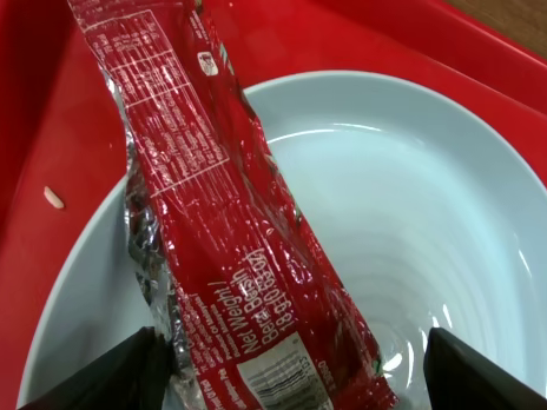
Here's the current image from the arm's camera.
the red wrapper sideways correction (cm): left 0.2
